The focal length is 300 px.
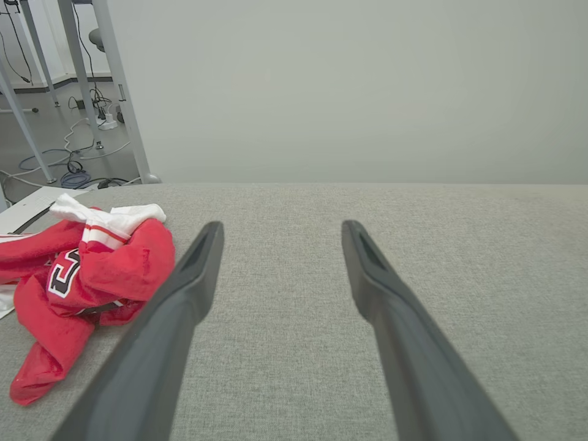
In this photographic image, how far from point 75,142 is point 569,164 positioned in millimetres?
2010

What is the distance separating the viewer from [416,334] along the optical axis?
67mm

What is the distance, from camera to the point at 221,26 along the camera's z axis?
0.526 metres

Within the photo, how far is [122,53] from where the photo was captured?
547 mm

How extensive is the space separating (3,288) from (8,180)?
133.1 cm

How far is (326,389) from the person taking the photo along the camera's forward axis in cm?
21.6

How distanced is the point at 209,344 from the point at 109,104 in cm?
231.8

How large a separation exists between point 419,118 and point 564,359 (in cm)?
51.8

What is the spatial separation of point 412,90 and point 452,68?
8.0cm

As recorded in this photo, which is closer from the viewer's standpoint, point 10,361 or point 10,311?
point 10,361

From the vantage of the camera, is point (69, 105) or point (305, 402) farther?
point (69, 105)

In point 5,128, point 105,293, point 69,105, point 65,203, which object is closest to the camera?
point 105,293

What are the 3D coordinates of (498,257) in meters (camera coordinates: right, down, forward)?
(0.213, 0.039, 0.327)

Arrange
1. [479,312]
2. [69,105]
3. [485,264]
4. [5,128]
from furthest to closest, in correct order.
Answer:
[69,105] → [5,128] → [485,264] → [479,312]

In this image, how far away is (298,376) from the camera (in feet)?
0.729

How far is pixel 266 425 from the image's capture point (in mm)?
198

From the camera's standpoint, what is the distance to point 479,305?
27.6cm

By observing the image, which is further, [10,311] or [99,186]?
[99,186]

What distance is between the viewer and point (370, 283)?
3.18 inches

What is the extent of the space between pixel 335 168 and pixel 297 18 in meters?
0.319

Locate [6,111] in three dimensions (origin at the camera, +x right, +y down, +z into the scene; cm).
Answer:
(-205.9, -78.4, 189.1)

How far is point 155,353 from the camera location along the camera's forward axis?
62 millimetres

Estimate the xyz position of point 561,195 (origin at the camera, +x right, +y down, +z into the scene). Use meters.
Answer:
(0.396, -0.037, 0.460)
